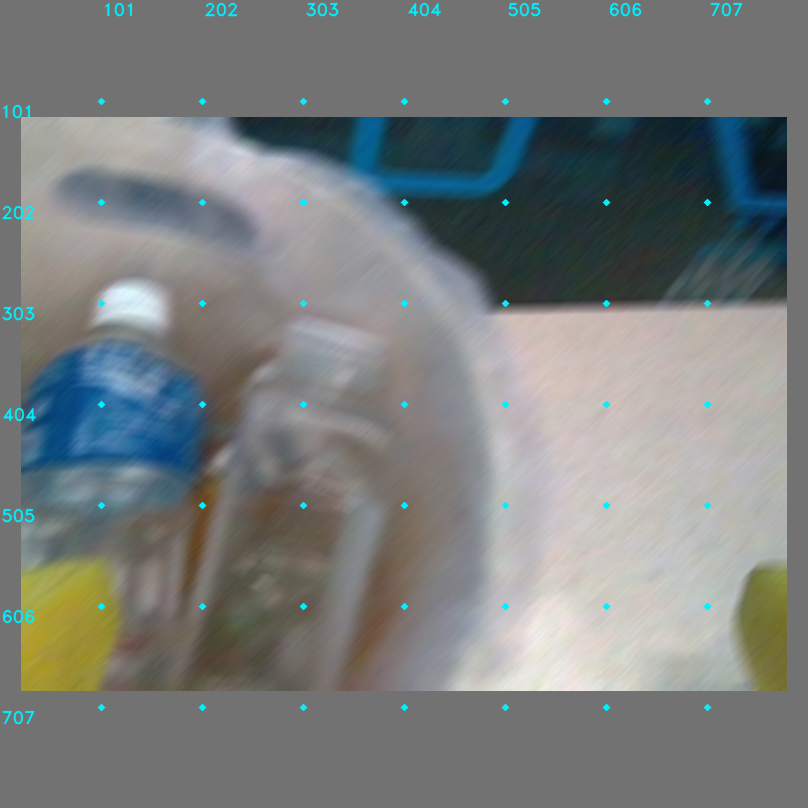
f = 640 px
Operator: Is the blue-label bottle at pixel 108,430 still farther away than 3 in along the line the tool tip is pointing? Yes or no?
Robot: Yes.
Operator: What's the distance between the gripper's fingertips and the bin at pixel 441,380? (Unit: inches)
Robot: 4.7 in.
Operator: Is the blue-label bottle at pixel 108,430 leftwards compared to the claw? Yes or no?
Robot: Yes.
